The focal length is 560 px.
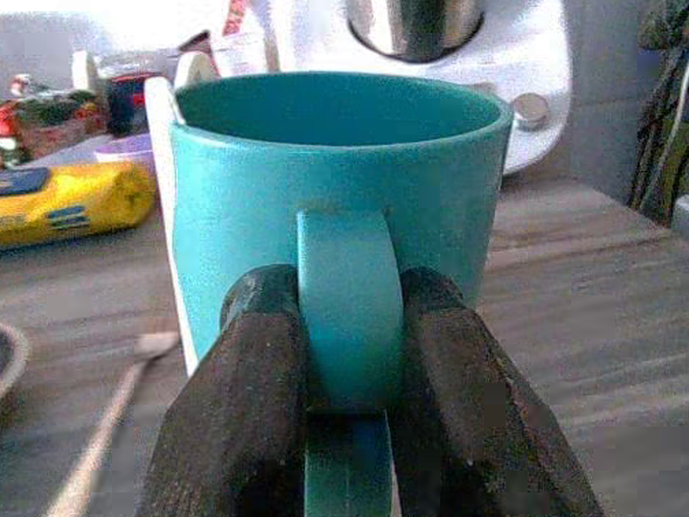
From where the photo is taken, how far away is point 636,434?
0.226m

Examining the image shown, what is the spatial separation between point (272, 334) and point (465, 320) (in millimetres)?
27

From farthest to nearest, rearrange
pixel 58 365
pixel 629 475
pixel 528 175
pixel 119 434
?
pixel 528 175
pixel 58 365
pixel 119 434
pixel 629 475

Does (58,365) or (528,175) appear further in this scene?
(528,175)

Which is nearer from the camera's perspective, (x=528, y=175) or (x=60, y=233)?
(x=60, y=233)

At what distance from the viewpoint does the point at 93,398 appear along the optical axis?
0.916 feet

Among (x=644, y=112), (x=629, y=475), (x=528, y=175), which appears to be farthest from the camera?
(x=644, y=112)

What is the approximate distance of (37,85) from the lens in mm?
651

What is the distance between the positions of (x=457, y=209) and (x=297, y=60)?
493 millimetres

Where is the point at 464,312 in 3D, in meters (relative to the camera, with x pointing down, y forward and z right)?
(0.008, 0.079, 0.017)

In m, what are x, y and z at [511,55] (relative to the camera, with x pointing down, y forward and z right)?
(-0.197, 0.546, 0.161)

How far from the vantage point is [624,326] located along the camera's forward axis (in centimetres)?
29.8

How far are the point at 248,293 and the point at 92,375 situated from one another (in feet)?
0.841

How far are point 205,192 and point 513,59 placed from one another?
512 millimetres

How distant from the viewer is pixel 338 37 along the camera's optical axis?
0.567 meters

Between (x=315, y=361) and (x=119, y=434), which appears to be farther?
(x=119, y=434)

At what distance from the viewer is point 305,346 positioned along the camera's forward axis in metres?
0.075

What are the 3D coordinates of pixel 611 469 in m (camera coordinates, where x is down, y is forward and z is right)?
(0.079, 0.210, 0.100)

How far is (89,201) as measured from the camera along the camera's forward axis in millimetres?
482

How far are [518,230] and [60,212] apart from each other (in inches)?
15.45

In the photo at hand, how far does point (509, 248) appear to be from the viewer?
0.408 m

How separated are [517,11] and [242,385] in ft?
1.936

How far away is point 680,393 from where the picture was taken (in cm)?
24.6
